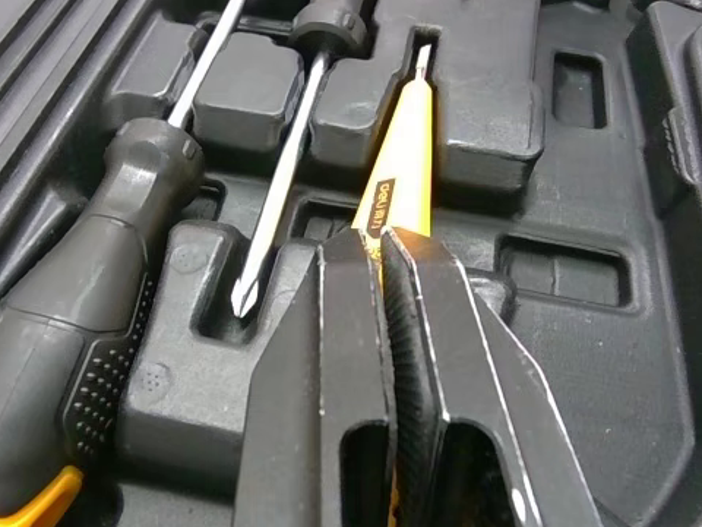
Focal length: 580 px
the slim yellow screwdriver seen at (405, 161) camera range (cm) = 11.1
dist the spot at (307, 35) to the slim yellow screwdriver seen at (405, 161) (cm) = 4.9
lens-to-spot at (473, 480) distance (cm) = 6.0
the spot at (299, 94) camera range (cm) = 13.4
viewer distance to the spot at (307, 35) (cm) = 13.8
